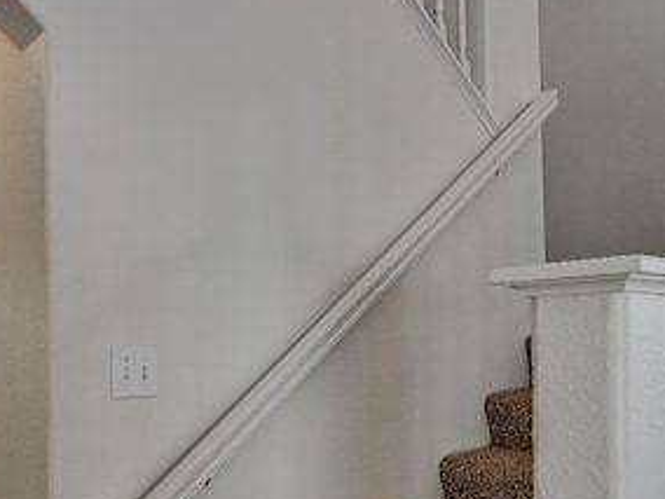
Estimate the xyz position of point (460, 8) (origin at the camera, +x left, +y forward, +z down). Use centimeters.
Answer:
(-42, 251, -80)

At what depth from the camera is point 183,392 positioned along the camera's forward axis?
1.54m

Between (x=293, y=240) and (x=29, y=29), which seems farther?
(x=293, y=240)

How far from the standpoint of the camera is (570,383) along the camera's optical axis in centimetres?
97

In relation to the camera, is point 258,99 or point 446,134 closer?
point 258,99

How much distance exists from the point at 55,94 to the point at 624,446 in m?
1.23

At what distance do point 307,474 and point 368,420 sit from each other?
0.25m

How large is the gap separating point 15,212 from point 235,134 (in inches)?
21.7

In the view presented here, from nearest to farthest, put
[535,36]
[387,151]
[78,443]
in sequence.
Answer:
[78,443] < [387,151] < [535,36]

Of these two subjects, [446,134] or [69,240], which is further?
[446,134]

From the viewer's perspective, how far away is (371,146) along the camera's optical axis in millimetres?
2082

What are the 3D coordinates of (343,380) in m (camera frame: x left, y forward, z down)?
(-0.02, 1.86, 0.35)

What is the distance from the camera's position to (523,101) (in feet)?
8.62

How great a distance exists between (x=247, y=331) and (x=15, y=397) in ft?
1.84

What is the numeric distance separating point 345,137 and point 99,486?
1.14 meters

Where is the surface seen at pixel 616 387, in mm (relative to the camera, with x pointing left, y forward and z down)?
(-359, 919, 179)

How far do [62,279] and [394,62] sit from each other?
4.08 feet

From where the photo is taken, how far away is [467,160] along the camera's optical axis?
237cm

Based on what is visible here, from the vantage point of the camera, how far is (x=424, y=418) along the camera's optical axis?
2085 millimetres

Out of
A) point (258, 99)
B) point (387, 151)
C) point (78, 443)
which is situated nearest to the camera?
point (78, 443)

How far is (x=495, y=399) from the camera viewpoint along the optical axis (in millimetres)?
2269

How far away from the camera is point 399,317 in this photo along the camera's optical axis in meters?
2.04

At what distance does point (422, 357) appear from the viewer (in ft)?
6.88
